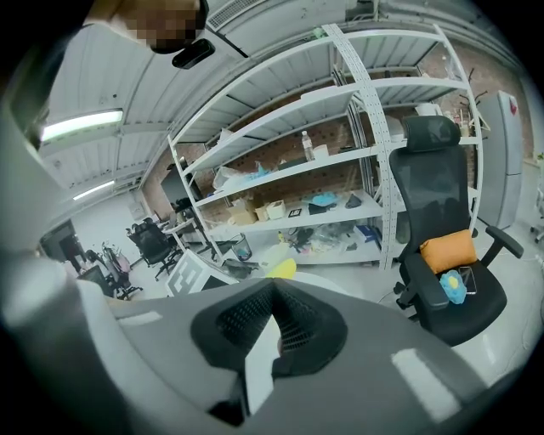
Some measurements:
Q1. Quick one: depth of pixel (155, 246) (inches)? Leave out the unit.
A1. 82.1

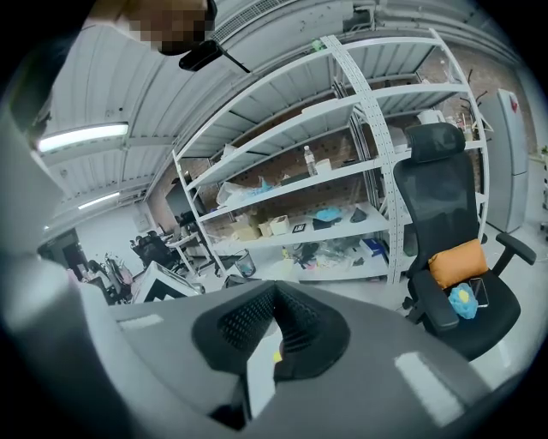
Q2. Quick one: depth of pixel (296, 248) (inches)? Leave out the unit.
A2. 61.5

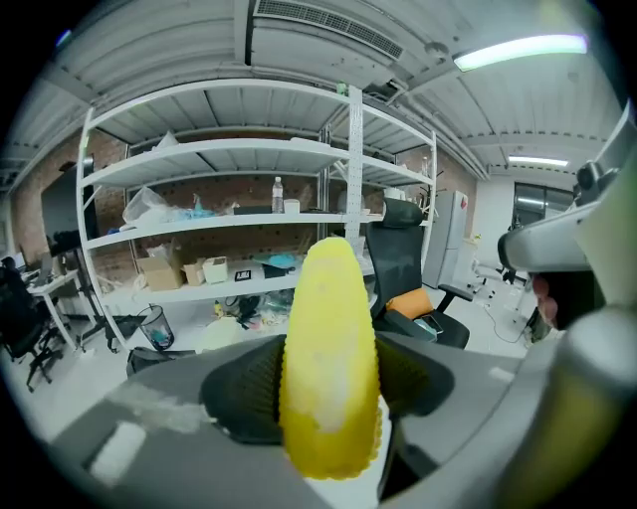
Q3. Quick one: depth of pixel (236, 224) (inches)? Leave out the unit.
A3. 28.7

